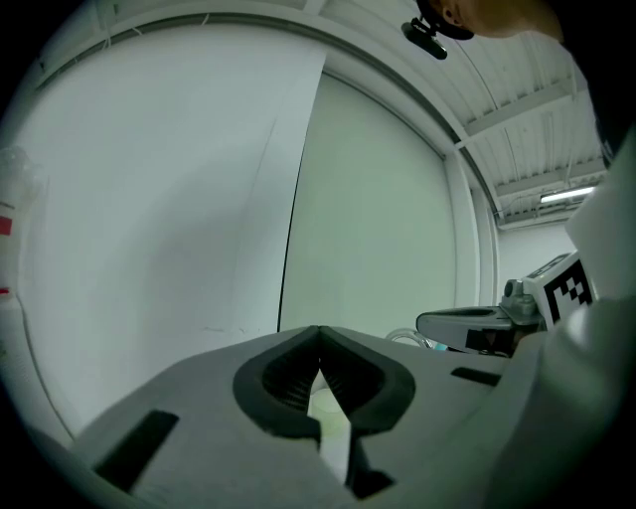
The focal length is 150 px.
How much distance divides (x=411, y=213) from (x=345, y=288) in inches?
24.20

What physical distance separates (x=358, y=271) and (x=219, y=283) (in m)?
0.462

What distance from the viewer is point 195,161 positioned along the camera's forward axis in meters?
0.246

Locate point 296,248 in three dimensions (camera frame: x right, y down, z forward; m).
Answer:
(-0.072, -0.016, 0.478)

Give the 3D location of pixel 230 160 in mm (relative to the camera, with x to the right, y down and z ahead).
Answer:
(-202, -211, 280)

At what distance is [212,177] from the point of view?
262 mm

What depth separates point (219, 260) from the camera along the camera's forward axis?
258mm

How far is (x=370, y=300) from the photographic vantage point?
57.3 cm

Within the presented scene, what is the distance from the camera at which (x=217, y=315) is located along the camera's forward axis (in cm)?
24.5

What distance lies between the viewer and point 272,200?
314mm

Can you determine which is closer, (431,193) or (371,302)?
(371,302)

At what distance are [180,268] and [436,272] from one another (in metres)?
1.190

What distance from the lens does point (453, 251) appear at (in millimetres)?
988

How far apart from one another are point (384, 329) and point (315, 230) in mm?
520

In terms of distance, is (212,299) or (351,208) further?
(351,208)

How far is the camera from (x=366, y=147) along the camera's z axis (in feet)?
2.264

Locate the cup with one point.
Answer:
(329, 419)

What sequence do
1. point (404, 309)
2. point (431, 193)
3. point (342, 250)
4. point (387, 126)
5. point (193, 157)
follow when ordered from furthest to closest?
point (431, 193)
point (387, 126)
point (404, 309)
point (342, 250)
point (193, 157)
